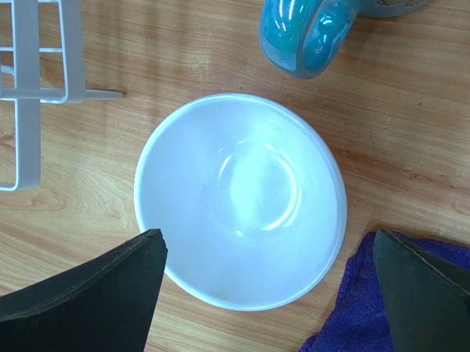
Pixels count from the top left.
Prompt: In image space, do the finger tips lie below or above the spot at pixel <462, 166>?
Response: below

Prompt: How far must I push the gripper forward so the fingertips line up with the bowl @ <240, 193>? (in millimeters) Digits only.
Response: 74

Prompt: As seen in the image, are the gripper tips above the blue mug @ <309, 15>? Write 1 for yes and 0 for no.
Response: 0

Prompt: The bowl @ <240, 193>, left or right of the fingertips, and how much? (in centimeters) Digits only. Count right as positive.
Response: -1.9

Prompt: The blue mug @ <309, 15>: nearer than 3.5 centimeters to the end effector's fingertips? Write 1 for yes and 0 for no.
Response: 0

